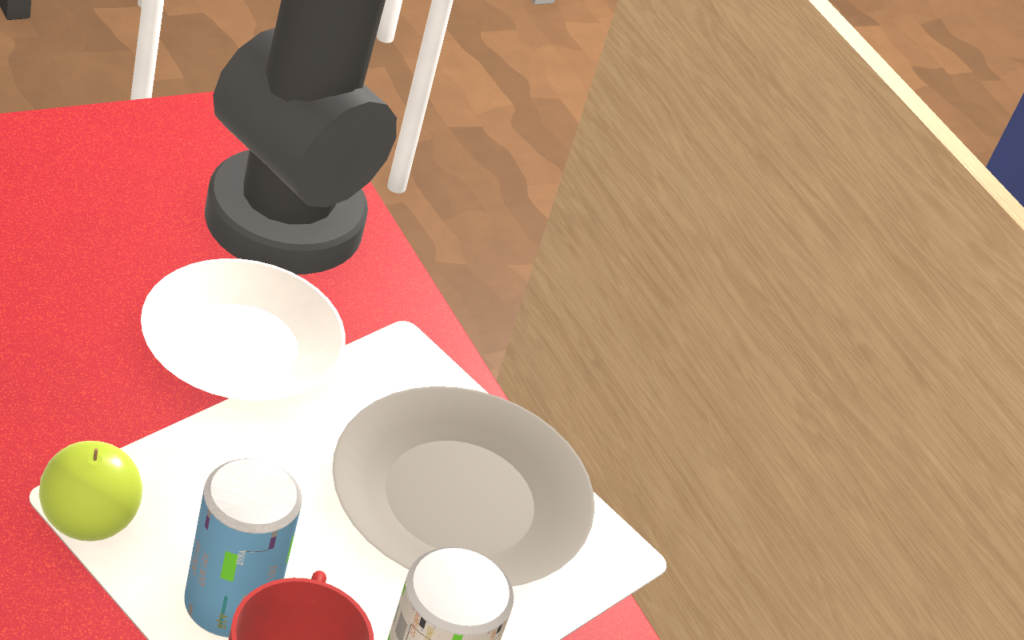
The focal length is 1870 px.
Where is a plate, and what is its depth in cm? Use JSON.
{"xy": [463, 481], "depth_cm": 147.0}
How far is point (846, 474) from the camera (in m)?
1.744
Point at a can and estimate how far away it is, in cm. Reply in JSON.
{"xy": [240, 538], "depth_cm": 123.9}
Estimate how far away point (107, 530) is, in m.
1.319
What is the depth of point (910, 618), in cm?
169.7
